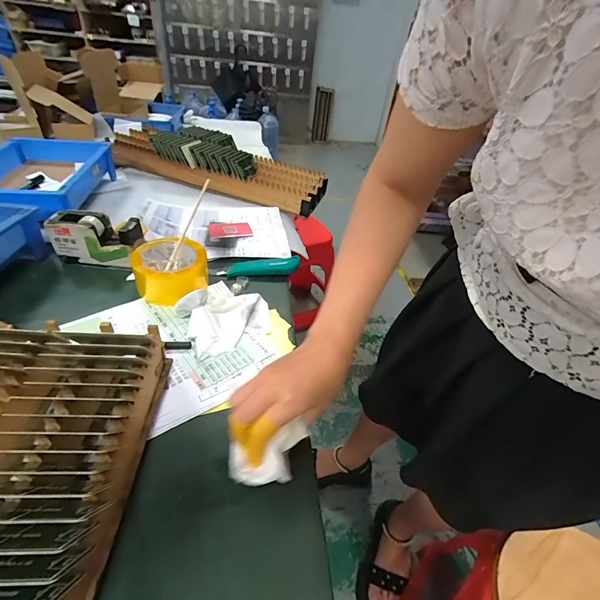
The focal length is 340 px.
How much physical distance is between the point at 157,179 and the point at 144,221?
0.891ft

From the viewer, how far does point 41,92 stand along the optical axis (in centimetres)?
84.1

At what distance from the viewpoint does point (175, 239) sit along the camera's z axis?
0.54m

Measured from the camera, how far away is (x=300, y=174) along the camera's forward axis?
85.8cm

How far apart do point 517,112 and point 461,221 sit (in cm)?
29.5

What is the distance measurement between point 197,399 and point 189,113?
47.22 inches

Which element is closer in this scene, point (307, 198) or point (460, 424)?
point (460, 424)

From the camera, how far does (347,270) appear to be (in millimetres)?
364

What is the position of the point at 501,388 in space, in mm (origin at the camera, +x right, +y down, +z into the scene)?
(276, 121, 464)

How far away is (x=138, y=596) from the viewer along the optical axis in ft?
0.84

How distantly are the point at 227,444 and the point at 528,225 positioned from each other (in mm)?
336

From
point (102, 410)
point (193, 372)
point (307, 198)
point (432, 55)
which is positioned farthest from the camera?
point (307, 198)

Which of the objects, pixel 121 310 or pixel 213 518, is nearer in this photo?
pixel 213 518

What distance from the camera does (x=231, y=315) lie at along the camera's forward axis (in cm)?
49.5

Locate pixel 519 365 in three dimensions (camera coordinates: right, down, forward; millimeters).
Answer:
(271, 81, 418)

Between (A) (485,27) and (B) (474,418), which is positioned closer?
(A) (485,27)

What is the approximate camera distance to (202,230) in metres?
0.68

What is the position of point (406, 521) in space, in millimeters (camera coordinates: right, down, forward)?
(271, 564, 865)

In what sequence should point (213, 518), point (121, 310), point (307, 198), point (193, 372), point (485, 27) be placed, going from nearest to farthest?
point (485, 27) < point (213, 518) < point (193, 372) < point (121, 310) < point (307, 198)

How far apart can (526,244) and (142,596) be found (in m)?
0.39

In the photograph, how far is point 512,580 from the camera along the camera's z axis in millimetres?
532

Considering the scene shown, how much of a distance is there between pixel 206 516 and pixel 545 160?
1.242 feet

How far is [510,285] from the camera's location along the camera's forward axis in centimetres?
37.8
